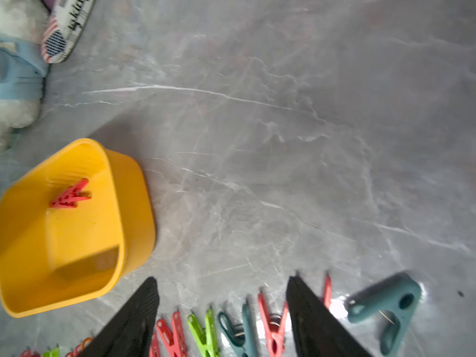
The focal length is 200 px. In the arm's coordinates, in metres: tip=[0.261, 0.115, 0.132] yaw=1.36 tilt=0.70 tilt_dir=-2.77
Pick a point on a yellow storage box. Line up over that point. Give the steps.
Yellow storage box: pixel (66, 252)
Going straight down, the gripper lands at: (268, 239)
Error right in the picture ≈ -0.320 m
Error up in the picture ≈ -0.045 m
Picture right, in the arm's axes = (cos(yaw), sin(yaw)) = (cos(1.36), sin(1.36)) = (0.209, 0.978)
Picture up, in the arm's axes = (-sin(yaw), cos(yaw)) = (-0.978, 0.209)
Move = error right × picture right + error up × picture up = -0.320 × (0.209, 0.978) + (-0.045) × (-0.978, 0.209) = (-0.023, -0.322) m
Target = tip + move = (0.261, 0.115) + (-0.023, -0.322) = (0.238, -0.207) m
Distance to move = √((-0.023)² + (-0.322)²) = 0.323 m
Already lined up (within 0.02 m)? 0.323 ≥ 0.02, so no
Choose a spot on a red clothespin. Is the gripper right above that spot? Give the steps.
Red clothespin: pixel (274, 331)
Going straight down, the gripper lands at: (268, 239)
Error right in the picture ≈ 0.007 m
Error up in the picture ≈ -0.078 m
Picture right, in the arm's axes = (cos(yaw), sin(yaw)) = (cos(1.36), sin(1.36)) = (0.209, 0.978)
Picture up, in the arm's axes = (-sin(yaw), cos(yaw)) = (-0.978, 0.209)
Move = error right × picture right + error up × picture up = 0.007 × (0.209, 0.978) + (-0.078) × (-0.978, 0.209) = (0.078, -0.009) m
Target = tip + move = (0.261, 0.115) + (0.078, -0.009) = (0.339, 0.106) m
Distance to move = √(0.078² + (-0.009)²) = 0.079 m
Lined up (within 0.02 m)? 0.079 ≥ 0.02, so no
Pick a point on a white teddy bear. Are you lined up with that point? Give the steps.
White teddy bear: pixel (1, 66)
Going straight down, the gripper lands at: (268, 239)
Error right in the picture ≈ -0.374 m
Error up in the picture ≈ 0.219 m
Picture right, in the arm's axes = (cos(yaw), sin(yaw)) = (cos(1.36), sin(1.36)) = (0.209, 0.978)
Picture up, in the arm's axes = (-sin(yaw), cos(yaw)) = (-0.978, 0.209)
Move = error right × picture right + error up × picture up = -0.374 × (0.209, 0.978) + 0.219 × (-0.978, 0.209) = (-0.292, -0.320) m
Target = tip + move = (0.261, 0.115) + (-0.292, -0.320) = (-0.031, -0.205) m
Distance to move = √((-0.292)² + (-0.320)²) = 0.433 m
Lined up (within 0.02 m)? 0.433 ≥ 0.02, so no
